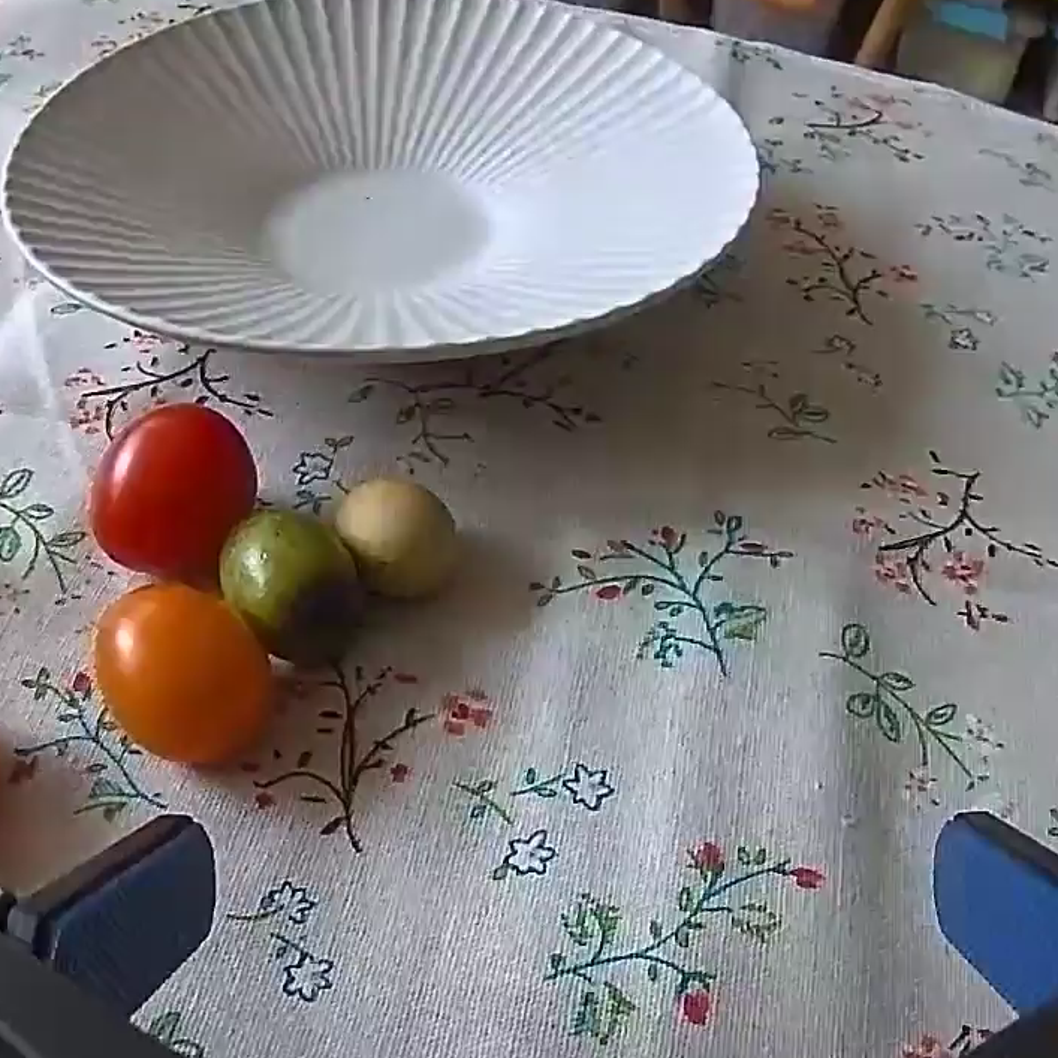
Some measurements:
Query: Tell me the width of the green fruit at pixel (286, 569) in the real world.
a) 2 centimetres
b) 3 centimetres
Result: b)
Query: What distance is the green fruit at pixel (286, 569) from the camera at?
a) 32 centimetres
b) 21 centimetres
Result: b)
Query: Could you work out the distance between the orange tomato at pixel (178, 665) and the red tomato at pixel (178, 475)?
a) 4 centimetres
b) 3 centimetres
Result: a)
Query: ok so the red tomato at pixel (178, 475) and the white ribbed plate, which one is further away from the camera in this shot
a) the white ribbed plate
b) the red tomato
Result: a)
